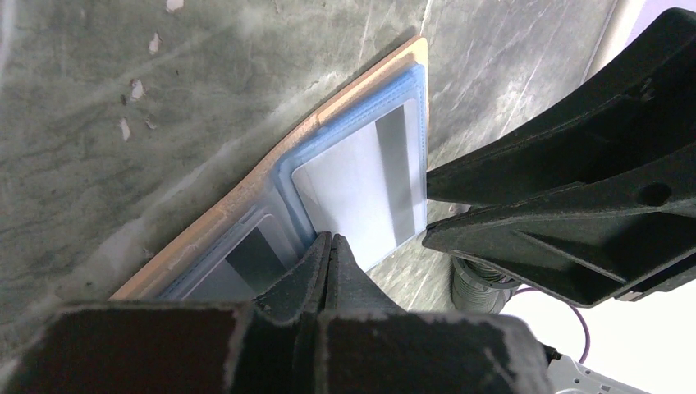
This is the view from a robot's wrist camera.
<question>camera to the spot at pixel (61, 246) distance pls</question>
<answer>7.8 cm</answer>
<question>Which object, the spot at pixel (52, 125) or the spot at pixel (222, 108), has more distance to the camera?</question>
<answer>the spot at pixel (222, 108)</answer>
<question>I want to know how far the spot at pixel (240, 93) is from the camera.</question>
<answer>9.5 cm</answer>
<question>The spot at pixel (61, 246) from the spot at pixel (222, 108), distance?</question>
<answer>4.9 cm</answer>
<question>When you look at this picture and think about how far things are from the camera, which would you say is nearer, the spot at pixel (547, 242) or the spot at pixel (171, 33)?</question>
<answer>the spot at pixel (171, 33)</answer>
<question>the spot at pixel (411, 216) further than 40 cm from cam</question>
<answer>no</answer>
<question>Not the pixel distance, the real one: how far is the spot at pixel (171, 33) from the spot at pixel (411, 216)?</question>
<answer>13.4 cm</answer>
